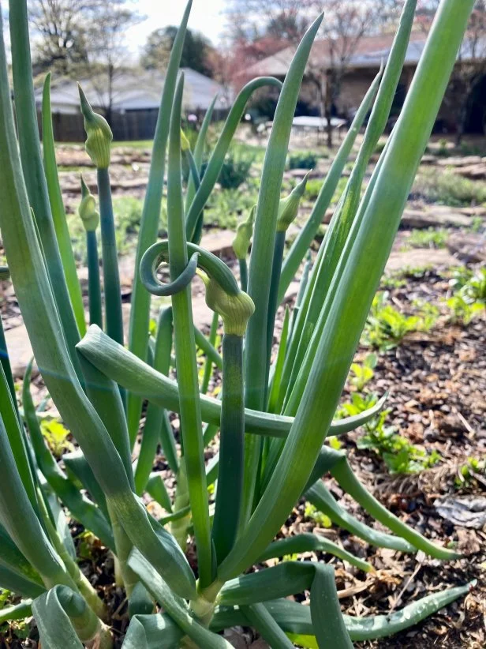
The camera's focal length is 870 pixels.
**Distance of the papery bulblet sheath located at x=96, y=134 from the lens?
A: 62 cm
B: 36 cm**
A

**What's the depth of the green onion stalk located at x=106, y=217 in this frame?
A: 98 cm
B: 140 cm
C: 69 cm**
C

**Judging by depth only, is pixel x=141, y=305 nearer to the viewer than the hollow onion leaf located at x=187, y=350?
A: Yes
B: No**
B

**Which object has the greater depth, pixel x=318, y=377 or pixel x=259, y=375?
A: pixel x=318, y=377
B: pixel x=259, y=375**
B

**Would pixel x=230, y=432 be more than 130 cm from the camera in this shot?
A: Yes
B: No**
B

**How far would I have to move to get from the green onion stalk located at x=106, y=217 to the hollow onion leaf located at x=187, y=350 in a straight line?
A: 5 cm
B: 8 cm
C: 16 cm
D: 11 cm**
C

